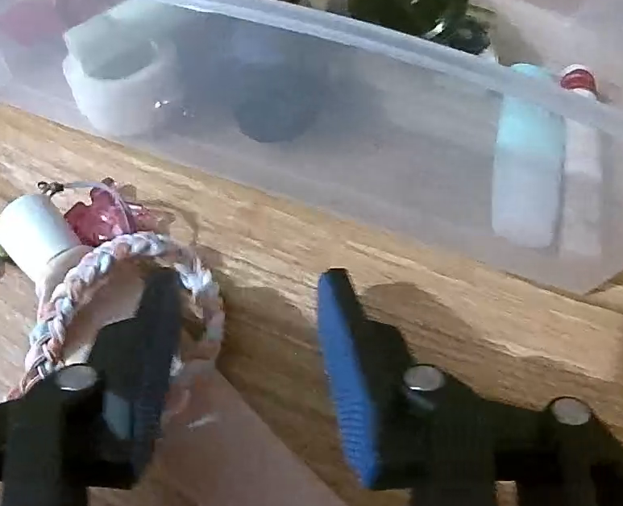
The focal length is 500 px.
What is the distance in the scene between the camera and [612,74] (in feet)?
0.524

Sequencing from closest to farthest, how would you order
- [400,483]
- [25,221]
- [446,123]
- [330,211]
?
[400,483] < [446,123] < [25,221] < [330,211]

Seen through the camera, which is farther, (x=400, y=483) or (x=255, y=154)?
(x=255, y=154)

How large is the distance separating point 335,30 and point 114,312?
0.089m

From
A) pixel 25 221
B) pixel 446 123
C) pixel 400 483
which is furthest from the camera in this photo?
pixel 25 221

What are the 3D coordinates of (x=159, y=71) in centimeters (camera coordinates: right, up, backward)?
(-3.7, 4.5, -11.4)

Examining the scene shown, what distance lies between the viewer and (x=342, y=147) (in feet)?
0.393

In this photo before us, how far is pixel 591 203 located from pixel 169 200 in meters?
0.123

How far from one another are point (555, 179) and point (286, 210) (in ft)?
0.269

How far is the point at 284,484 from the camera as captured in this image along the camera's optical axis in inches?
4.73

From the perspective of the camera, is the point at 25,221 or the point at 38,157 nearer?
the point at 25,221

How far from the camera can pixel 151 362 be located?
86mm

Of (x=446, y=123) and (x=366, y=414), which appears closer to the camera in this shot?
(x=366, y=414)

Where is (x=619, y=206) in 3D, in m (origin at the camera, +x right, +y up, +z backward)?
(0.074, 0.007, -0.103)

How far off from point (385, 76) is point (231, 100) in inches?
1.65

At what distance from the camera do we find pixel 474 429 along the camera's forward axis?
0.236ft

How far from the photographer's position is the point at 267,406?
0.129 metres

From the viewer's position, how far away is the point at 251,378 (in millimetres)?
132

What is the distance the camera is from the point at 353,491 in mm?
120

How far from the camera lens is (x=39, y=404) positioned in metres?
0.068

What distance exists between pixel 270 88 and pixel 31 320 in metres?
0.098

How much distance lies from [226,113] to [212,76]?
0.56 inches

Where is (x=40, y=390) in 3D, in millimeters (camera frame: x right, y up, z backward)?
(-43, -24, -71)
